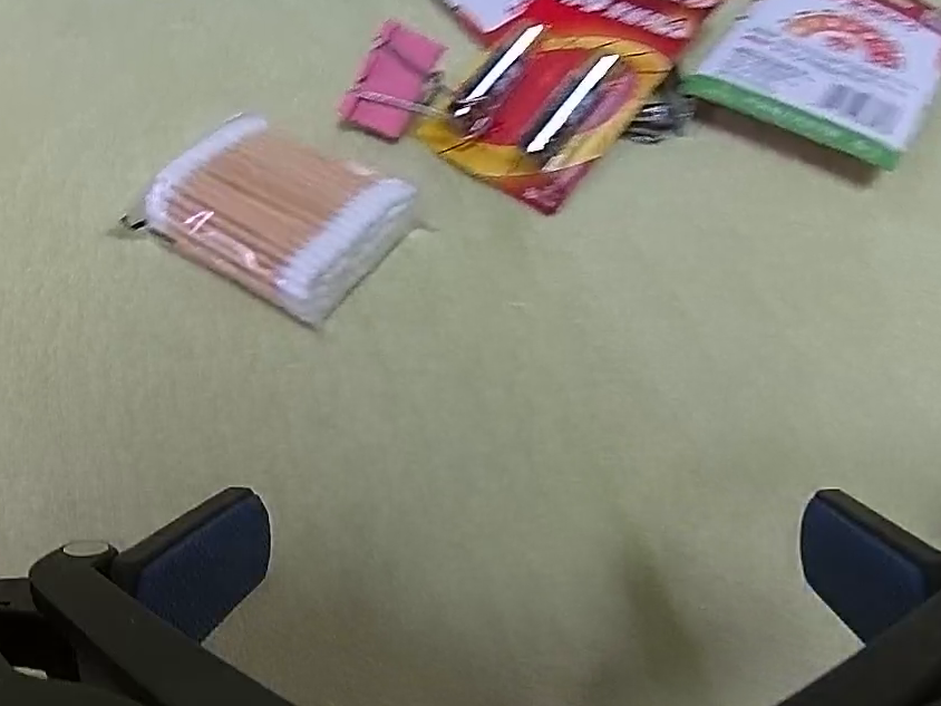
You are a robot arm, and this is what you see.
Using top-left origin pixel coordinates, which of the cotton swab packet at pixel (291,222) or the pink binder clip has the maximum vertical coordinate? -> the cotton swab packet
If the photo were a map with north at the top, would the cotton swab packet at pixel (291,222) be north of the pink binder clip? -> no
